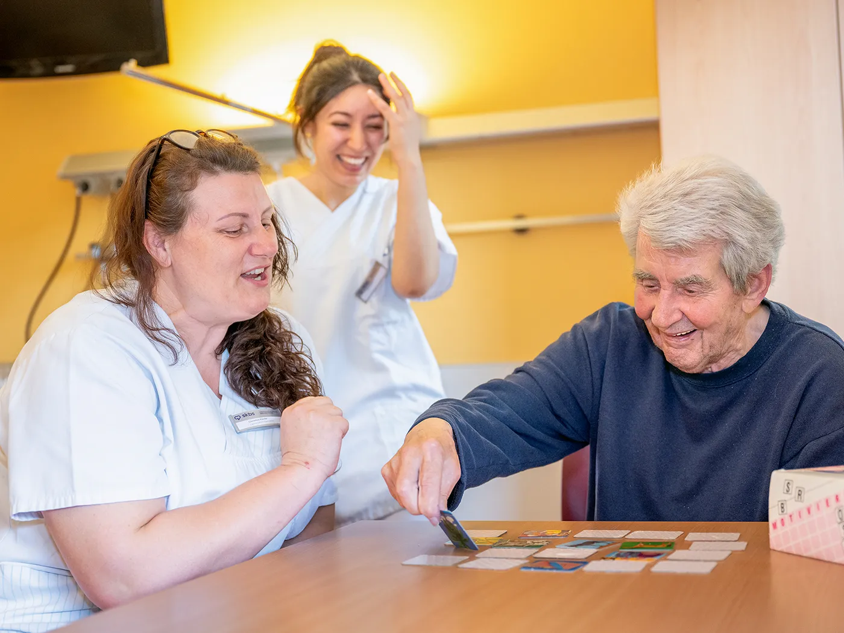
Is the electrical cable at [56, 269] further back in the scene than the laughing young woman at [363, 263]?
Yes.
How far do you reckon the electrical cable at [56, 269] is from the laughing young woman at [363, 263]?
161 cm.
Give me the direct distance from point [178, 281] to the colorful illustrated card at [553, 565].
75 cm.
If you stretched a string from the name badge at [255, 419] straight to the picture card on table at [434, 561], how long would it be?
44 cm.
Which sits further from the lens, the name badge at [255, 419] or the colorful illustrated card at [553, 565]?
The name badge.
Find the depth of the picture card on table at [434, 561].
186 cm.
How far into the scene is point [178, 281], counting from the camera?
216 cm.
